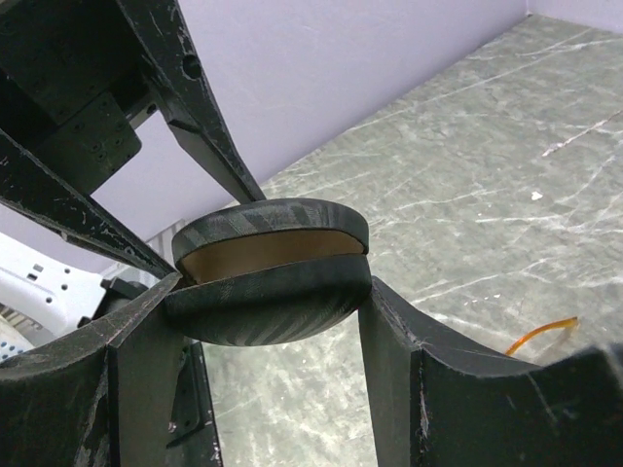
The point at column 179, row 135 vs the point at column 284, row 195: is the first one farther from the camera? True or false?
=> false
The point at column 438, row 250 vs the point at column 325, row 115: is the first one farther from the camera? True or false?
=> false
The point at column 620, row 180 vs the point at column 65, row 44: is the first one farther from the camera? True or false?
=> true
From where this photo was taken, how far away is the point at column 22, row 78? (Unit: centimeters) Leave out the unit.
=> 13.6
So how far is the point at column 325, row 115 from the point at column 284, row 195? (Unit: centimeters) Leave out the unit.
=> 16.3
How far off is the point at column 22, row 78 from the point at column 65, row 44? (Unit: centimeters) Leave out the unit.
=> 1.9
